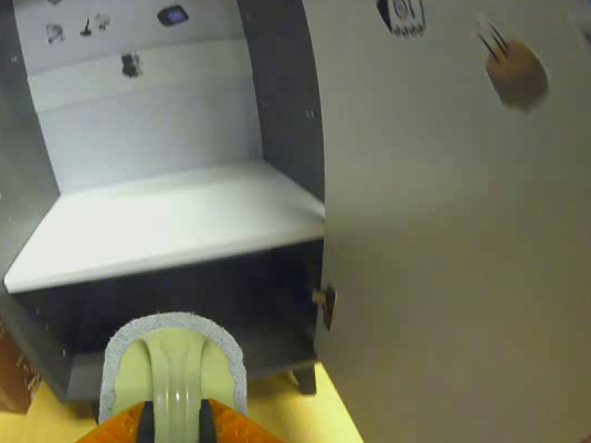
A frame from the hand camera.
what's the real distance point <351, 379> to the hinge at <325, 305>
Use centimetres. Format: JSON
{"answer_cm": 8.8}

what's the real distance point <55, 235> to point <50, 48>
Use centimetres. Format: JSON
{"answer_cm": 35.4}

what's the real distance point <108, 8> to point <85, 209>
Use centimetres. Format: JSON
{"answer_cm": 37.2}

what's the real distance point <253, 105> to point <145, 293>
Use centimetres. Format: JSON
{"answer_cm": 38.2}

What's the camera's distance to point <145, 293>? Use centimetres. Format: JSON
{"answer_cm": 48.4}

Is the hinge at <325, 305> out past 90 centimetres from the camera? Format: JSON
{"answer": false}

